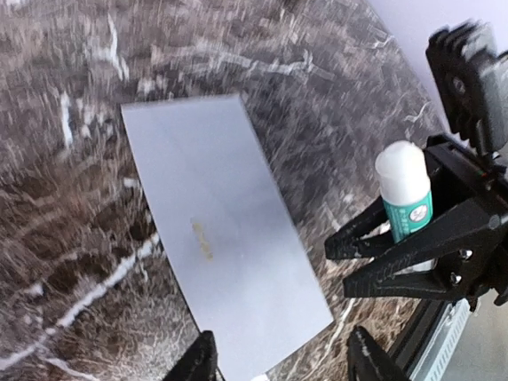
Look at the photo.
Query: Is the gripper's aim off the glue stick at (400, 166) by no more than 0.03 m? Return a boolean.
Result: false
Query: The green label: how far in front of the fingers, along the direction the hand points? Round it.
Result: 0.05 m
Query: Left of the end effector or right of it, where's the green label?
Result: right
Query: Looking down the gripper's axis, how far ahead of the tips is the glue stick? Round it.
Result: 0.05 m
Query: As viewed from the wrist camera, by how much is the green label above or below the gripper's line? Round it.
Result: up: 0.02 m
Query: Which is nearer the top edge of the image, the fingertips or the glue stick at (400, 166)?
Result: the glue stick at (400, 166)
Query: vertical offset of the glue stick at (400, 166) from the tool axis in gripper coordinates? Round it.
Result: up: 0.05 m
